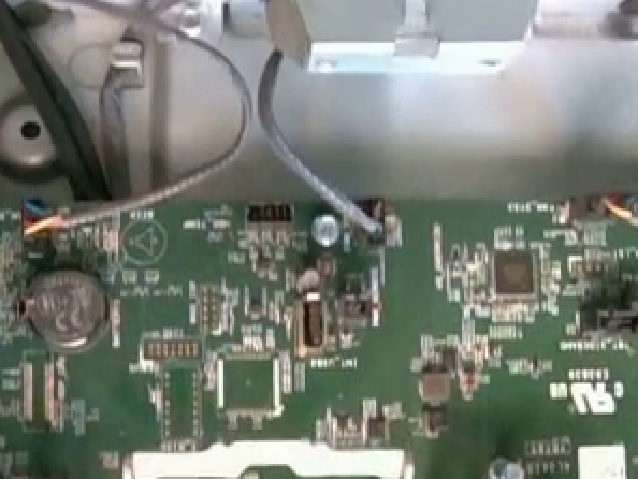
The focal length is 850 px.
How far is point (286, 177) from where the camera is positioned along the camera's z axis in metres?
0.256

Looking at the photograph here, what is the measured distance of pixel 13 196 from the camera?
24.7cm

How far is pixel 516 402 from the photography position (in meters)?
0.236

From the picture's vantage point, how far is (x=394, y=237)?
24.1cm

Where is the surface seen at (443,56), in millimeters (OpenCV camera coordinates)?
(23, -34, 168)

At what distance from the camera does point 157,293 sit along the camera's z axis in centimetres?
23.0

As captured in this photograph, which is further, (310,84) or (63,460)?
(310,84)

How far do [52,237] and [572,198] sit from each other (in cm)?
14.6

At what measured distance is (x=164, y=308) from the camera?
23.0 centimetres

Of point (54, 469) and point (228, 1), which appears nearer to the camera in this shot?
point (54, 469)

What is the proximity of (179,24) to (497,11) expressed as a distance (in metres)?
0.120

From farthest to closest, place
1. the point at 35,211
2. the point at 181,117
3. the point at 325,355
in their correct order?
the point at 181,117 → the point at 325,355 → the point at 35,211

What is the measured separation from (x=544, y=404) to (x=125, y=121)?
0.478 feet

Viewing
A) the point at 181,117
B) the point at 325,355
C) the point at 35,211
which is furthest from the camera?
the point at 181,117

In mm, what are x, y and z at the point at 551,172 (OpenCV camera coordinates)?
(69, -19, 265)

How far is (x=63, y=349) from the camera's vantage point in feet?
0.730

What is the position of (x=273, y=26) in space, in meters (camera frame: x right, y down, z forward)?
(-0.010, -0.044, 0.183)

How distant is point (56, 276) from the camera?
222 millimetres

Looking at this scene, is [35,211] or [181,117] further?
[181,117]

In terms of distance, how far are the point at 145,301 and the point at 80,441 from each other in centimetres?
4.2

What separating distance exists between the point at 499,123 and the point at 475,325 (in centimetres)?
6.5

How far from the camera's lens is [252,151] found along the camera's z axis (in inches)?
10.09

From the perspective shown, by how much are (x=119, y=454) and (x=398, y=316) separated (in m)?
0.085
